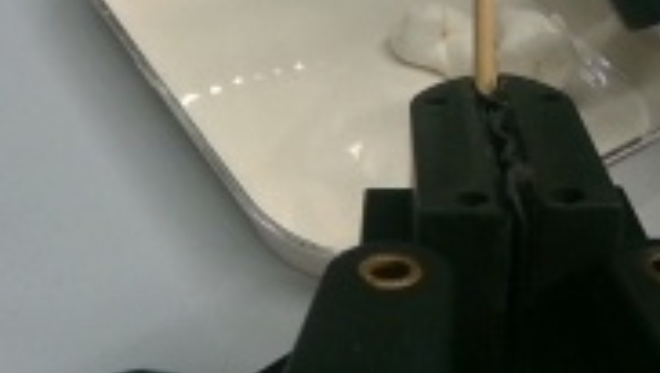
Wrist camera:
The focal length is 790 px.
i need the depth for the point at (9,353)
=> ~164 mm
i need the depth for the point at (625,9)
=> ~175 mm
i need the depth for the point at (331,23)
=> ~245 mm
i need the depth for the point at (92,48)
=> ~225 mm
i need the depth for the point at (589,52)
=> ~252 mm
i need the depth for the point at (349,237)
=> ~191 mm
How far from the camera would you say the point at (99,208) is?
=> ~190 mm
